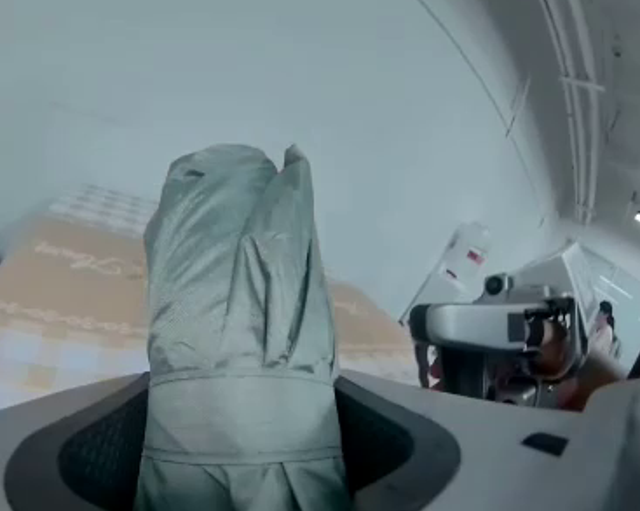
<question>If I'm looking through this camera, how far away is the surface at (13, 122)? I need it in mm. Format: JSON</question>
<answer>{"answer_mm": 408}</answer>
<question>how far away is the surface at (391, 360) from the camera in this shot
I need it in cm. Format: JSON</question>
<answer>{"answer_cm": 60.8}</answer>
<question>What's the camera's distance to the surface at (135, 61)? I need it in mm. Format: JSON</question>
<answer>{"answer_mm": 575}</answer>
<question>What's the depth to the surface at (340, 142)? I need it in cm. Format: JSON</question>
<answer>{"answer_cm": 114.7}</answer>
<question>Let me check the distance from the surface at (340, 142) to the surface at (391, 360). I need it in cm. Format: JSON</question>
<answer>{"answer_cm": 91.7}</answer>
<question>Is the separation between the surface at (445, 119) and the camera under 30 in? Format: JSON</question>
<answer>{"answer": false}</answer>
